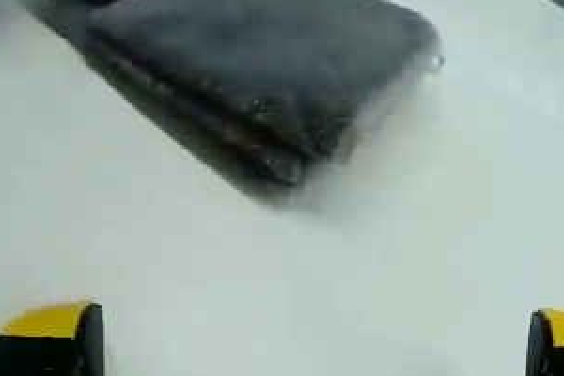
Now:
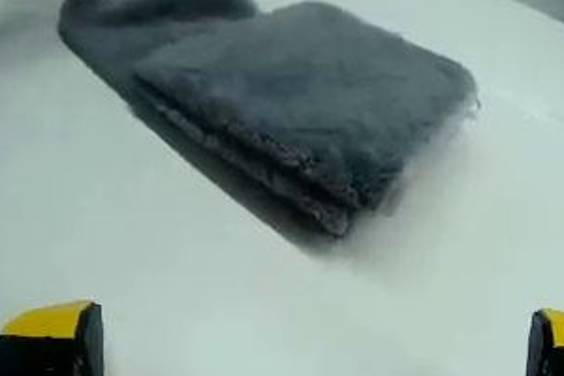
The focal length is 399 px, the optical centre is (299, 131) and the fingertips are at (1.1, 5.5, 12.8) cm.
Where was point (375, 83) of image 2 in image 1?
[332, 31]
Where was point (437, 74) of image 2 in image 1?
[396, 24]
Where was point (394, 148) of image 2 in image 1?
[350, 95]
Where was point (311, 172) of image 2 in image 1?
[261, 116]
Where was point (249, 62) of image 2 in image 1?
[204, 10]
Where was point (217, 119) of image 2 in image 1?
[168, 67]
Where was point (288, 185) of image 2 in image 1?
[240, 132]
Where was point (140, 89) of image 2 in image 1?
[94, 40]
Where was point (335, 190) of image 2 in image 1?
[287, 136]
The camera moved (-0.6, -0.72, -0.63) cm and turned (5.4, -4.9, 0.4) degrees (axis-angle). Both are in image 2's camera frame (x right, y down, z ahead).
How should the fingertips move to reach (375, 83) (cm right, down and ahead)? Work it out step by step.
Same point in image 1: (332, 31)
Lens distortion: too large to triangulate
Depth ≈ 22.4 cm
Right of the camera = (x - centre x) × depth / focal length = (375 - 299) × 22.4 / 399 = 4.3 cm
Down from the camera = (y - centre y) × depth / focal length = (83 - 131) × 22.4 / 399 = -2.7 cm
From the fingertips = (right, down, depth) - fingertips = (4.3, -2.7, 22.4) - (1.1, 5.5, 12.8) = (3.2, -8.2, 9.6) cm
Would the fingertips close on that exact spot? no
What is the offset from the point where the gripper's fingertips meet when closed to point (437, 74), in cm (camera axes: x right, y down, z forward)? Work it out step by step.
Same point in image 1: (396, 24)
Lens distortion: too large to triangulate
Depth ≈ 24.4 cm
Right of the camera ≈ 8.8 cm
Down from the camera ≈ -3.7 cm
From the fingertips = (right, down, depth) - fingertips = (8.8, -3.7, 24.4) - (1.1, 5.5, 12.8) = (7.7, -9.2, 11.6) cm
Would the fingertips close on that exact spot? no
